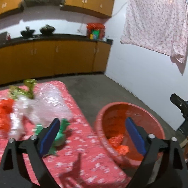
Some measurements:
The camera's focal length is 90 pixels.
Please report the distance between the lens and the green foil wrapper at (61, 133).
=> 18 cm
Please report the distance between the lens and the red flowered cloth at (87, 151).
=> 18 cm
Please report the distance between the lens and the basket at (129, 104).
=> 39 cm
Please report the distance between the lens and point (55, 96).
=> 28 cm
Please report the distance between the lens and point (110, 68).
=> 192 cm
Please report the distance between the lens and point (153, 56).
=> 105 cm
